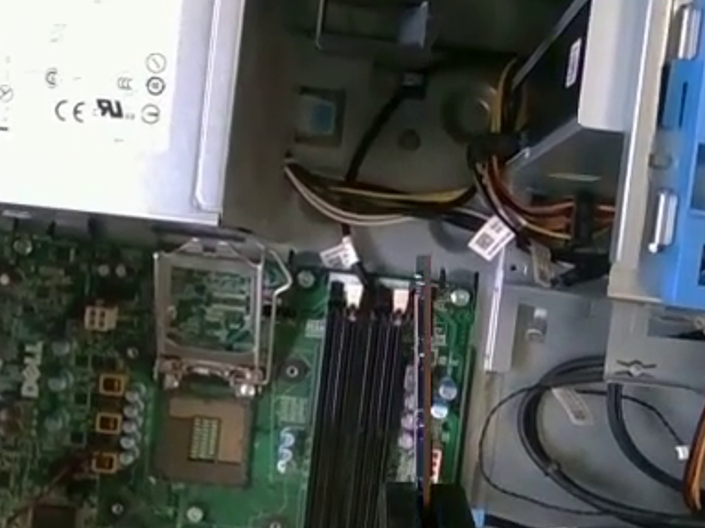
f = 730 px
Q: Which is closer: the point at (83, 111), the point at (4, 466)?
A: The point at (83, 111).
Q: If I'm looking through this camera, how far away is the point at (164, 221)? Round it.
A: 8 inches.
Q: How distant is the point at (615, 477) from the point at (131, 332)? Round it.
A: 10 inches.
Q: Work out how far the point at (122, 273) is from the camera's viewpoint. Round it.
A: 13 inches.
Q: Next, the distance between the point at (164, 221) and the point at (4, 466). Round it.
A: 8 inches.
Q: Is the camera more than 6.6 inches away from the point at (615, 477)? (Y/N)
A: Y.
